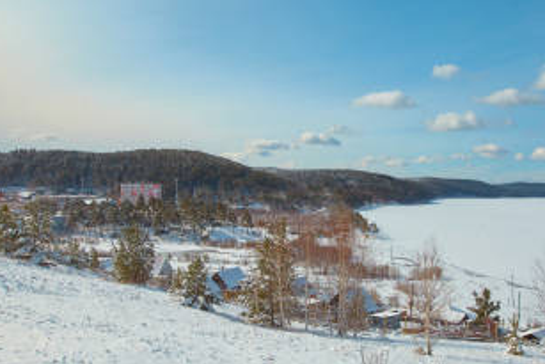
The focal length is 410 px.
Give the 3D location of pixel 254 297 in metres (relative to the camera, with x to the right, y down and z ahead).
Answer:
(-0.98, 7.38, 25.78)

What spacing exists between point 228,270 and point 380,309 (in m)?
17.6

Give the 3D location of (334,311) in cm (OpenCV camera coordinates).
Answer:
(506, 1044, 3217)

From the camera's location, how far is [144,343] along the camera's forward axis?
12366 millimetres

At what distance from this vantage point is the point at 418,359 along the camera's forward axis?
15.9m

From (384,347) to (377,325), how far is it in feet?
63.7

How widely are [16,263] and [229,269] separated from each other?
25.5 meters

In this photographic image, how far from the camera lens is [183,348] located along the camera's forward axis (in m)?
12.5

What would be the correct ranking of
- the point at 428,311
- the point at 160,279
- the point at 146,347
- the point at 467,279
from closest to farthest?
the point at 146,347 < the point at 428,311 < the point at 160,279 < the point at 467,279

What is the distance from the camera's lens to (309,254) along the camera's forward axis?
3886 cm

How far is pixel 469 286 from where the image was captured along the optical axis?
180 feet

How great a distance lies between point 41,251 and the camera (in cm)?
3704

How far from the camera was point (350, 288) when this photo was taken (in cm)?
2961

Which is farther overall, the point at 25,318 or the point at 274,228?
the point at 274,228

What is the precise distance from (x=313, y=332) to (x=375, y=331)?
29.5 feet

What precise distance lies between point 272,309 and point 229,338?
9830 millimetres

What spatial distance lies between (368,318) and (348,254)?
5.05 m

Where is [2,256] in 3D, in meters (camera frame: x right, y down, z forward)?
(-18.86, 5.45, 30.18)

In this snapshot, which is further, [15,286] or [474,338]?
[474,338]

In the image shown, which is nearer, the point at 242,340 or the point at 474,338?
the point at 242,340

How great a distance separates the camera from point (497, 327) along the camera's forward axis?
3202cm

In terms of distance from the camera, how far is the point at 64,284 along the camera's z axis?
854 inches

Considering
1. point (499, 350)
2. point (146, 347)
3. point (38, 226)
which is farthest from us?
point (38, 226)
